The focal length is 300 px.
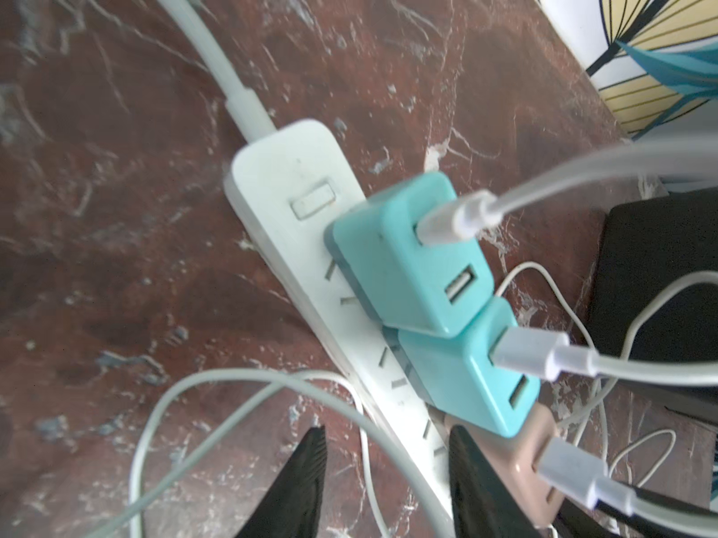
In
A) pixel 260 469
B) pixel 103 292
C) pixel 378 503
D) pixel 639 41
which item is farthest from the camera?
pixel 639 41

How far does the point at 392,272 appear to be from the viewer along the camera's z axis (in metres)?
0.087

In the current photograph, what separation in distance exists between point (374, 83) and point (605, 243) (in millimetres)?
240

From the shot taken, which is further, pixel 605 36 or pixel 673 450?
pixel 673 450

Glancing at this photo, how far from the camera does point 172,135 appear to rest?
0.115 meters

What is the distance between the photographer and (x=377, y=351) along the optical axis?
4.86 inches

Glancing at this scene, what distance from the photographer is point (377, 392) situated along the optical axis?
4.88 inches

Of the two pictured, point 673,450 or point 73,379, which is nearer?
point 73,379

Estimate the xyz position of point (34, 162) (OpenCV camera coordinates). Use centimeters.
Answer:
(-9.7, -3.0, 10.0)

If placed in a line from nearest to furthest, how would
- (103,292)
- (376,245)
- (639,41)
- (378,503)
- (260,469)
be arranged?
(376,245) → (103,292) → (260,469) → (378,503) → (639,41)

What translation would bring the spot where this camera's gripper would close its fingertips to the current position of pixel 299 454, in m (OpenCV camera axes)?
(-0.024, -0.005, -0.014)

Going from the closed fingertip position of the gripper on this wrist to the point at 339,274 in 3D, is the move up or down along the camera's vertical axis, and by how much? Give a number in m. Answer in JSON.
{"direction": "up", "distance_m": 0.048}

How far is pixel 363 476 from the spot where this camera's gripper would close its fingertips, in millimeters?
71

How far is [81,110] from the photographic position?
0.343 ft

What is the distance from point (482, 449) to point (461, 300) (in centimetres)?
5.7

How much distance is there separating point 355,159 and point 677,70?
33.2 cm

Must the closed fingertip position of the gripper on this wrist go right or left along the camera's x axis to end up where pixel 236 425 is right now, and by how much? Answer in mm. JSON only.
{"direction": "left", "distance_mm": 57}

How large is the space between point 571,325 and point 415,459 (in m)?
0.183

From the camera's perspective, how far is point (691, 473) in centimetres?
36.8

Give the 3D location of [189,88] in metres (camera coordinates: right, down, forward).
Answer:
(-0.062, -0.062, 0.117)

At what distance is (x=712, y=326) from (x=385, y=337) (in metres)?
0.214

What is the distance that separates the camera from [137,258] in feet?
0.364

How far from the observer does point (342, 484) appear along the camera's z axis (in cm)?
14.4

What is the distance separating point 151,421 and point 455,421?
115 millimetres

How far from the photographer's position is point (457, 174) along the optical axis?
177 millimetres

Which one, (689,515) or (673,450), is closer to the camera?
(689,515)

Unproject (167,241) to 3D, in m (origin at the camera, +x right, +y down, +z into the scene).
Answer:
(-0.068, -0.009, 0.114)
